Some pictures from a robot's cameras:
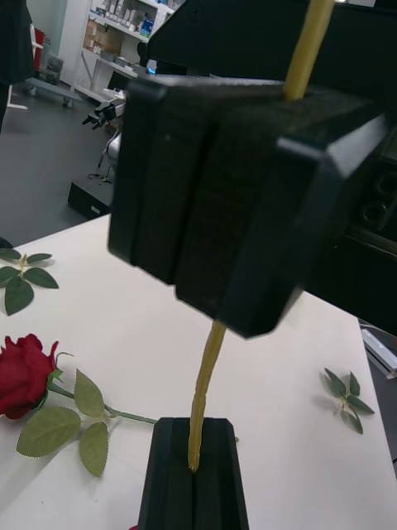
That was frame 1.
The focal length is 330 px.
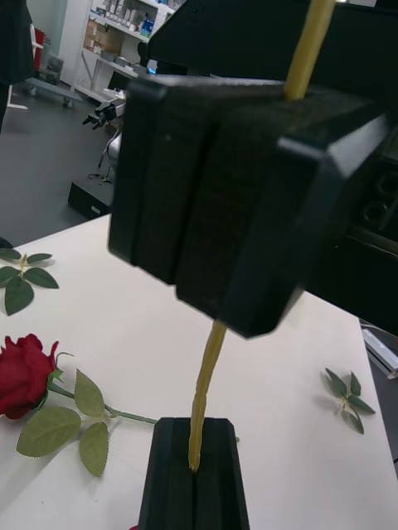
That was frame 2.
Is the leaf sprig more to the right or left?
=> right
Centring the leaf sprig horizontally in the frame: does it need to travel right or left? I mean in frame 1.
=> left
